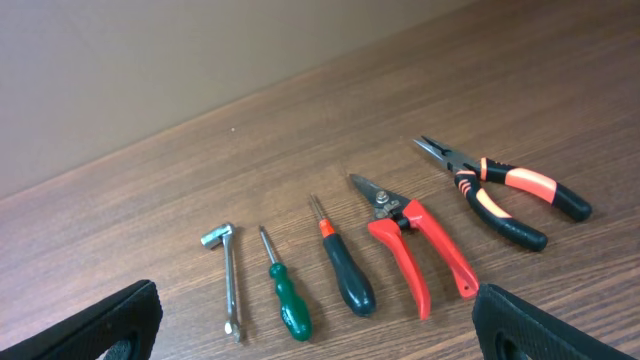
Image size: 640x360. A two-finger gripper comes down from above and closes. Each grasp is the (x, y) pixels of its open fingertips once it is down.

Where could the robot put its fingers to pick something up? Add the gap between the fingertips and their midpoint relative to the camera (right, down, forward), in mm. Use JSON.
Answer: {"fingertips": [[322, 275], [366, 256]], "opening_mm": 40, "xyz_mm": [23, 73, 271]}

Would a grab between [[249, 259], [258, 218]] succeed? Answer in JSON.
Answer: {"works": false, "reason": "misses"}

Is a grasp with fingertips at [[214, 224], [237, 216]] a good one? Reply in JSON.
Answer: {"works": false, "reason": "misses"}

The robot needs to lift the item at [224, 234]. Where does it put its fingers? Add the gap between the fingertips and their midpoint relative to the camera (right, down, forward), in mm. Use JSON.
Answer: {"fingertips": [[209, 281], [251, 259]], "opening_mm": 45, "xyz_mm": [-82, 87, 309]}

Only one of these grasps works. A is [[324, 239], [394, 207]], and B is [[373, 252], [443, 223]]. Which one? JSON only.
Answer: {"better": "B", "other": "finger_hits_object"}

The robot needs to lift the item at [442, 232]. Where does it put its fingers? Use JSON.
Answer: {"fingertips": [[360, 242], [433, 207]]}

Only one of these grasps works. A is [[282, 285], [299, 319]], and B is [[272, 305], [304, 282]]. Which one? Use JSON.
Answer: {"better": "B", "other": "too_narrow"}

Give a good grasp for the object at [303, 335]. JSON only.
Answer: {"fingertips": [[269, 315], [315, 289]]}

